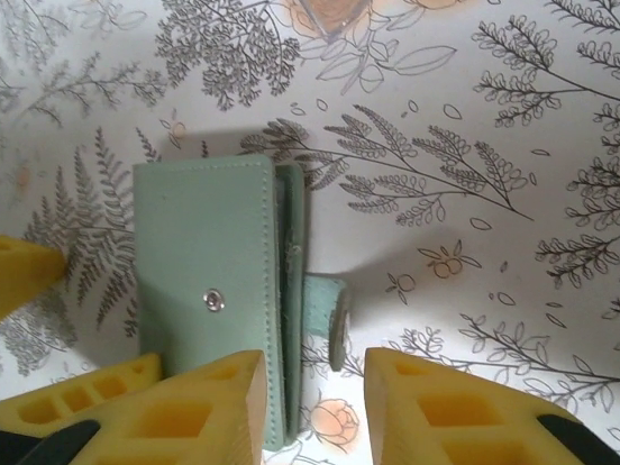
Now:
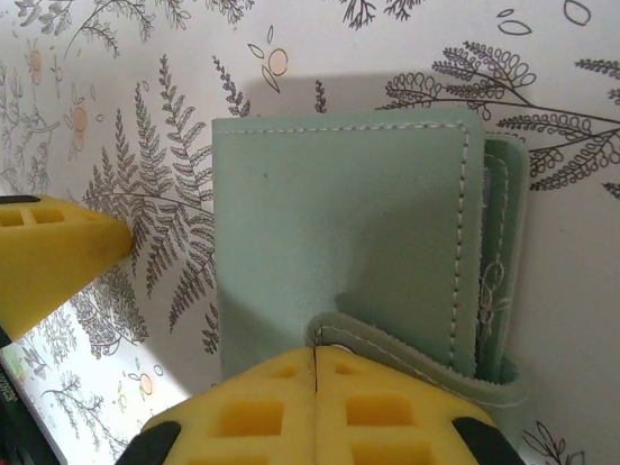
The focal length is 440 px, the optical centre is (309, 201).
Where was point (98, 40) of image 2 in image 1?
[44, 117]
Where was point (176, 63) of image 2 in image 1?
[109, 132]
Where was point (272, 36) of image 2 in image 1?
[175, 115]
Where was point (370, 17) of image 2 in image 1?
[230, 105]
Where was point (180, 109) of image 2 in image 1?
[111, 163]
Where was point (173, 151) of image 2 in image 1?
[105, 192]
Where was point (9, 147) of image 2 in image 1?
out of view
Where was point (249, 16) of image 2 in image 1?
[161, 103]
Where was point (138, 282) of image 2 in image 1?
[70, 297]
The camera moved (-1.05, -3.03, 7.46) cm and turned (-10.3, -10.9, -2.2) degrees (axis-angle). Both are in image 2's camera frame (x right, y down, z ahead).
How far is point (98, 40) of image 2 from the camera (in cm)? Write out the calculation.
Match in image 1: (44, 117)
Lens distortion: small
With the camera's turn undone = (44, 117) rotated by (10.3, 10.9, 2.2) degrees = (142, 34)
Disparity in x = 142 - 98 = 44 px
Pixels from centre = 142 - 309 = -167 px
Depth = (focal length × move right - pixels from centre × move ahead) / disparity = (440 × (-1.05) - (-167) × 7.46) / 44 = (-462 - (-1245.82)) / 44 = 783.82 / 44 = 17.8 cm
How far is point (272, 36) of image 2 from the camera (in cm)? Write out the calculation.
Match in image 1: (175, 115)
Lens distortion: small
With the camera's turn undone = (175, 115) rotated by (10.3, 10.9, 2.2) degrees = (263, 30)
Disparity in x = 263 - 272 = -9 px, too small to triangulate
Depth by eye ≈ 12.2 cm
